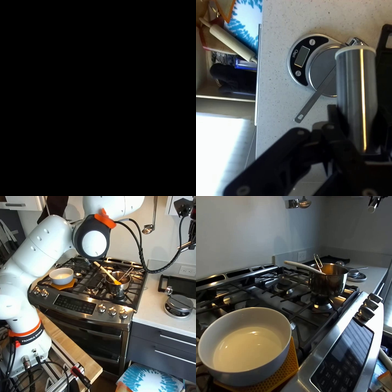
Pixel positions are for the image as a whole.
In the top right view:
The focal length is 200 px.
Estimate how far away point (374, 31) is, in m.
0.546
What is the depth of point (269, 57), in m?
0.534
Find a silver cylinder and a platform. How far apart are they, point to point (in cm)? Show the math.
Silver cylinder: at (356, 82), depth ≈ 15.5 cm
Platform: at (321, 65), depth ≈ 52.4 cm
Difference in the image plane ≈ 7.9 cm
Depth difference = 52.4 - 15.5 = 36.9 cm
Total distance = sqrt(difference in the image plane^2 + depth difference^2) = sqrt(7.9^2 + 36.9^2) = 37.7 cm
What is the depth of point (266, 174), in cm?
8.8
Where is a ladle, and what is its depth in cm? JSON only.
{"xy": [317, 95], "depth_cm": 55.4}
